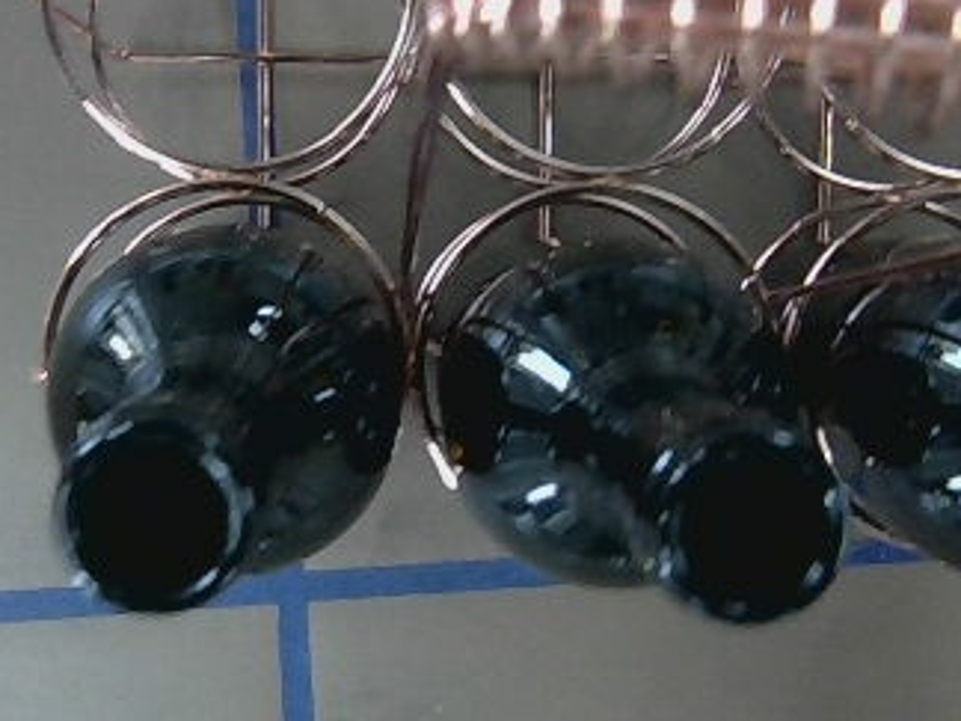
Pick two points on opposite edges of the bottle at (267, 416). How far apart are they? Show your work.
Physical span ≈ 7.0 cm
Opposite edges: (48, 416), (398, 416)
Apparent span = 398 - 48 = 350 px
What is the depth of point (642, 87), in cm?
42.1
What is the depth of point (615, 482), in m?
0.211
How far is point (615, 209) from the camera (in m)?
0.421
